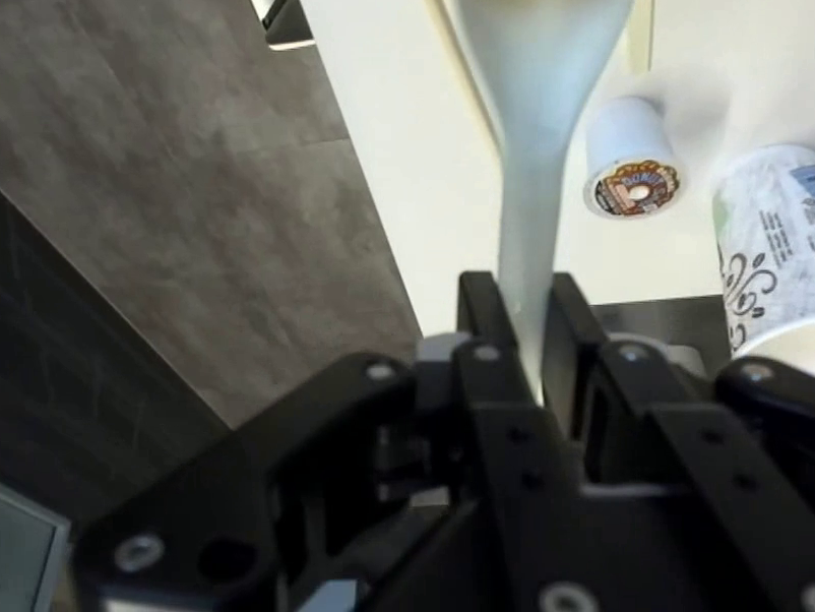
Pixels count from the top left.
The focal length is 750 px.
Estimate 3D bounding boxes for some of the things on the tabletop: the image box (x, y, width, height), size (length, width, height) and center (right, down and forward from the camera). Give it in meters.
1. coffee pod: [584, 98, 99, 121], [0.044, 0.034, 0.048], [0.108, -0.077, 0.368] m

